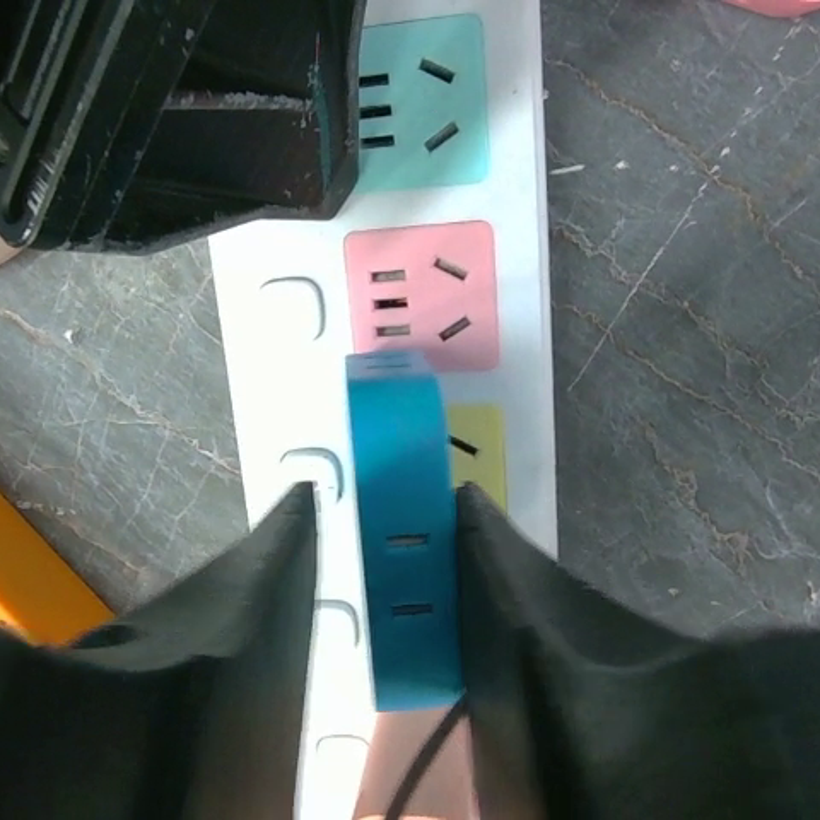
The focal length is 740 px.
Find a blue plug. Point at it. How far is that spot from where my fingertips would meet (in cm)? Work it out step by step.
Where the fingertips would meet: pixel (384, 495), depth ~ 15.0 cm
Blue plug: pixel (407, 530), depth ~ 12.2 cm
Ahead = object depth - fingertip depth = 12.2 - 15.0 = -2.8 cm
Right of the fingertips ~ 0.4 cm
Down from the fingertips ~ 0.3 cm
Total distance = sqrt(ahead**2 + right**2 + down**2) = sqrt((-2.8)**2 + 0.4**2 + 0.3**2) = 2.8 cm
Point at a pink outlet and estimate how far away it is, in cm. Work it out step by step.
Location: (421, 294)
Edges: (348, 303), (497, 295)
Apparent span = sqrt((497 - 348)**2 + (303 - 295)**2) = 149 px
Real span ~ 3.4 cm
Depth = focal length * real span / apparent span = 740 * 3.4 / 149 = 16.9 cm
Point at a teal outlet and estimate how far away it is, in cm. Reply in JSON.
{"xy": [424, 99], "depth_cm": 15.7}
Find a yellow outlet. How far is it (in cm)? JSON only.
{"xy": [482, 448], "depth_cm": 17.6}
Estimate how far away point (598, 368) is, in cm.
19.8
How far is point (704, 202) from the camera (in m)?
0.184
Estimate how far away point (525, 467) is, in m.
0.176
